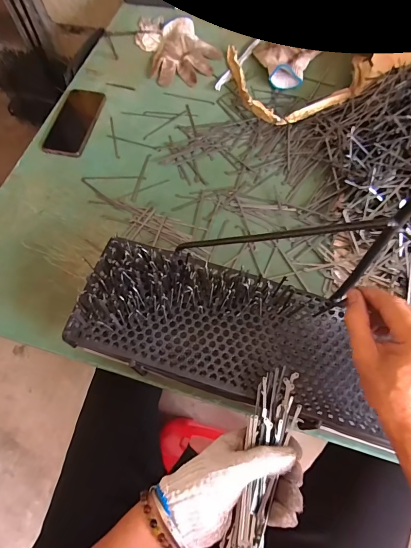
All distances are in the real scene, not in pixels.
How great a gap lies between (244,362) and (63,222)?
384 millimetres

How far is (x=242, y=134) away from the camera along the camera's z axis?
2.072ft

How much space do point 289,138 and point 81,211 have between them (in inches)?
15.79

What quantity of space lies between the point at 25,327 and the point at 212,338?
0.291 meters

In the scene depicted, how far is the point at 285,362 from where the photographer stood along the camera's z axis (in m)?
0.380

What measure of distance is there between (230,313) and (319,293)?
17.7 centimetres

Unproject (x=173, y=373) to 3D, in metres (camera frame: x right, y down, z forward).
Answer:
(-0.036, 0.113, 0.372)

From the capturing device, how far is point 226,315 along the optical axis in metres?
0.396

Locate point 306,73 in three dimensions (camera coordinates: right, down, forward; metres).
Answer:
(0.212, -0.420, 0.690)

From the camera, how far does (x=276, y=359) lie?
15.00 inches

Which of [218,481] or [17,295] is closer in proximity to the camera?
[218,481]

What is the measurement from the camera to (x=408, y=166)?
522 mm

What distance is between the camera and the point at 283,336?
39.1cm

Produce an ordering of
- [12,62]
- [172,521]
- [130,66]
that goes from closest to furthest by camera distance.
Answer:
[172,521], [130,66], [12,62]

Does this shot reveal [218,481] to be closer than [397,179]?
Yes

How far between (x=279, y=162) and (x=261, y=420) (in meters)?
0.450

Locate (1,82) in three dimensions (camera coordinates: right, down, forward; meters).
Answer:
(-0.842, -0.790, 1.359)

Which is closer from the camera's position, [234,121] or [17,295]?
[17,295]

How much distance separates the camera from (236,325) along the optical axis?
392 mm

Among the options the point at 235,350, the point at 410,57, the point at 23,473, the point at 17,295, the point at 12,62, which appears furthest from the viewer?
the point at 12,62

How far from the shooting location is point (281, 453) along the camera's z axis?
0.998 ft

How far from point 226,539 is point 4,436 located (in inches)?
38.51

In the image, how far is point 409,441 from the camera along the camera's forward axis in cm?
26.1
